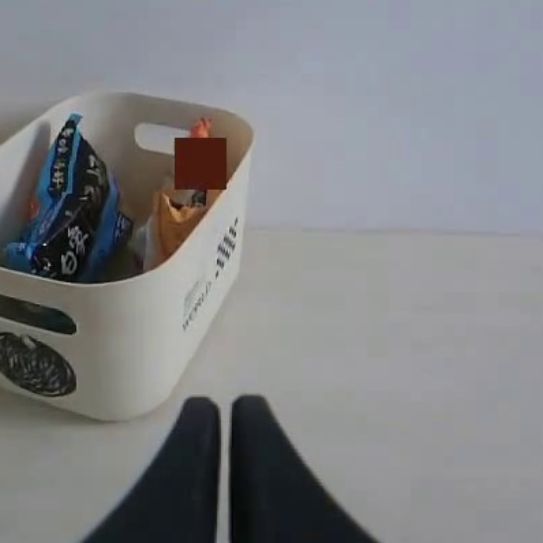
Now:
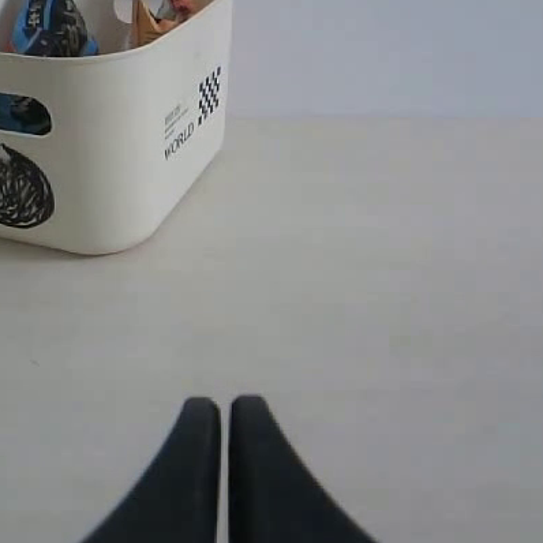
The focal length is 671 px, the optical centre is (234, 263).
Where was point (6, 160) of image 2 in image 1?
[31, 347]
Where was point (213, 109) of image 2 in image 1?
[230, 254]
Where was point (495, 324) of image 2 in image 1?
[497, 520]
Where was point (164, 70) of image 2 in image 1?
[183, 267]
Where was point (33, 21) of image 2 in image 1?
[57, 179]
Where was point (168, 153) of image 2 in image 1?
[186, 324]
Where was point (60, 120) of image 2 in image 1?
[84, 328]
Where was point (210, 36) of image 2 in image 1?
[228, 205]
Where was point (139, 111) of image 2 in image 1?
[159, 310]
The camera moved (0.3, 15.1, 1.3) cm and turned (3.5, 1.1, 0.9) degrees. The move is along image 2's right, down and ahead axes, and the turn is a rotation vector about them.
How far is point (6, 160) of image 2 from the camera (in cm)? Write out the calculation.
Same point in image 1: (31, 347)
Lens distortion: small
With the camera's turn undone = (31, 347) rotated by (-3.5, -1.1, -0.9) degrees = (16, 393)
Shift in y = 393 − 160 = 233 px
Pixels from centre = 393 − 263 = 130 px
Depth = (focal length × move down − pixels from centre × move ahead) / shift = (671 × 15.1 − 130 × 1.3) / 233 = (10132.1 − 169) / 233 = 9963.1 / 233 = 42.8 cm
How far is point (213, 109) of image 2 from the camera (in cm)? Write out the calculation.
Same point in image 1: (230, 254)
Lens distortion: small
With the camera's turn undone = (230, 254) rotated by (-3.5, -1.1, -0.9) degrees = (217, 295)
Shift in y = 295 − 109 = 186 px
Pixels from centre = 295 − 263 = 32 px
Depth = (focal length × move down − pixels from centre × move ahead) / shift = (671 × 15.1 − 32 × 1.3) / 186 = (10132.1 − 41.6) / 186 = 10090.5 / 186 = 54.2 cm
